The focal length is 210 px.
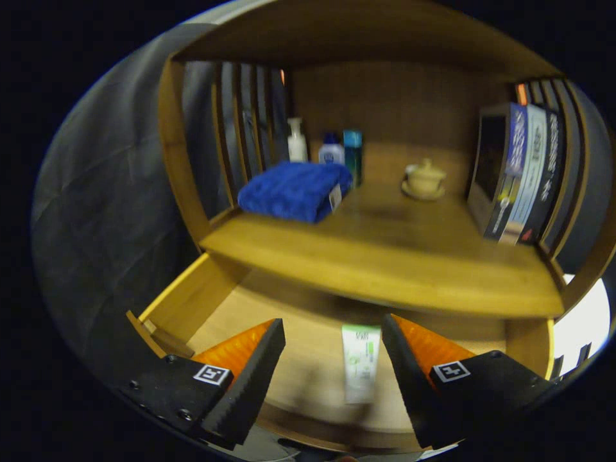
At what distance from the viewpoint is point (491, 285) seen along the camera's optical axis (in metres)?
0.159

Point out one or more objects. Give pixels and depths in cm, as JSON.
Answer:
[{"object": "countertop", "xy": [393, 256], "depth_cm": 23.1}, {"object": "small cream lidded cup", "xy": [425, 178], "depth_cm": 33.3}, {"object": "drawer", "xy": [201, 301], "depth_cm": 29.0}, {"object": "teal bottle", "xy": [353, 157], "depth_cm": 41.2}, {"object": "white pump bottle", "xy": [296, 141], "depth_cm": 45.2}, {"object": "folded blue towel", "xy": [296, 190], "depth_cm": 32.1}]

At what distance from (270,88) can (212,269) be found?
43.7 centimetres

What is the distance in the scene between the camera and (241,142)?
0.340 m

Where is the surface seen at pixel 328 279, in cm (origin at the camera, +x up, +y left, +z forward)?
(-5.8, -2.0, 21.4)

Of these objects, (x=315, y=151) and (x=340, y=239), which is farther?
(x=315, y=151)

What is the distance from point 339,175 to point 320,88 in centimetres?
27.9

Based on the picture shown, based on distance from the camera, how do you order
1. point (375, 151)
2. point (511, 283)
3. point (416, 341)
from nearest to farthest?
point (416, 341)
point (511, 283)
point (375, 151)

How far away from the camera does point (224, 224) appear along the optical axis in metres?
0.345

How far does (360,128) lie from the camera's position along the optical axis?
0.415 m

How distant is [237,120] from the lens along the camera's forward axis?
0.314 metres

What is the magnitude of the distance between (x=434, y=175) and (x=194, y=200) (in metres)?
0.405

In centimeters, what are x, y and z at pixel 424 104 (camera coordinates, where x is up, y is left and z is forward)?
(31.4, -23.2, 31.5)

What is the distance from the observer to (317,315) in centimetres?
27.8

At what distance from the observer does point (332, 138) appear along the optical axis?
41.6 centimetres

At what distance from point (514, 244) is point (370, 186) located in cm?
32.6

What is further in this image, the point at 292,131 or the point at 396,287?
the point at 292,131

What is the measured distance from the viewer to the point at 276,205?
0.326m
